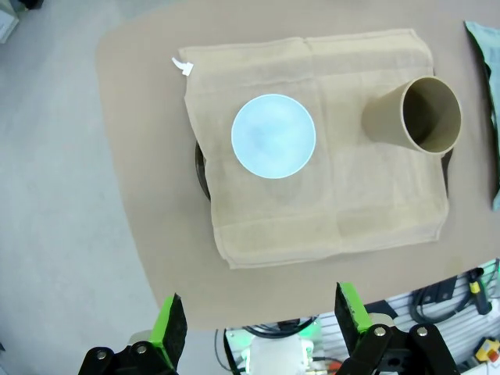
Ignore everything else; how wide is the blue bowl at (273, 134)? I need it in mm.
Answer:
115
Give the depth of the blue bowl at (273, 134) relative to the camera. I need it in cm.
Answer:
38.9
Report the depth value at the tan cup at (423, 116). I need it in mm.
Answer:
323
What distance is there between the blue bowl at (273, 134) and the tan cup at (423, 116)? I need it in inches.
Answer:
8.4
